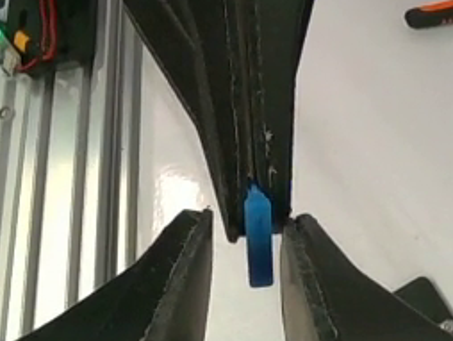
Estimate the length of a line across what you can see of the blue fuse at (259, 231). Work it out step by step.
Real size ≈ 2.2 cm
Opposite edges: (259, 186), (259, 286)
Size in the image = 286 - 186 = 100 px
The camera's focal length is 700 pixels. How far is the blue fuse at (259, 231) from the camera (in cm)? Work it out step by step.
Distance = focal length * real size / size in the image = 700 * 2.2 / 100 = 15.4 cm
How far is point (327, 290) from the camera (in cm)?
9.7
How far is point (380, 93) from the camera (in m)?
0.429
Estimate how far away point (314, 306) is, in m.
0.092
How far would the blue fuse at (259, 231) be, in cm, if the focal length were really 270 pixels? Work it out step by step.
Distance = focal length * real size / size in the image = 270 * 2.2 / 100 = 5.9 cm
